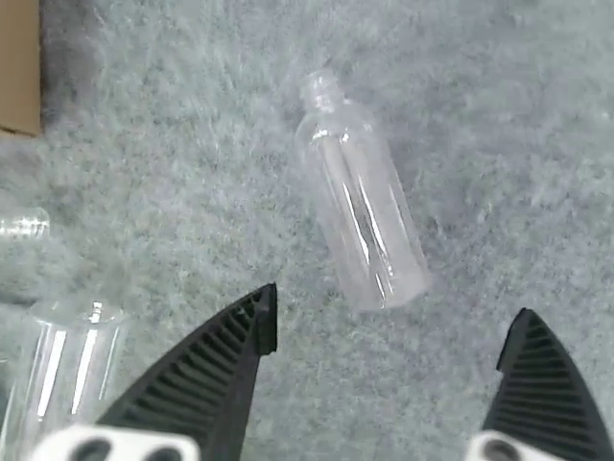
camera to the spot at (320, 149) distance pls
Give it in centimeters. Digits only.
22.5
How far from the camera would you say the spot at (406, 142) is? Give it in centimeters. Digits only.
22.9
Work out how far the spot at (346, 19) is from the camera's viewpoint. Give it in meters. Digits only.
0.221
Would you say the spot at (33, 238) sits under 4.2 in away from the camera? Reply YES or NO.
NO
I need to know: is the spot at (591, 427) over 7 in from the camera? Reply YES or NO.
NO
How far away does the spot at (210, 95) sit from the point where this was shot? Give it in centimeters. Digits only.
21.8
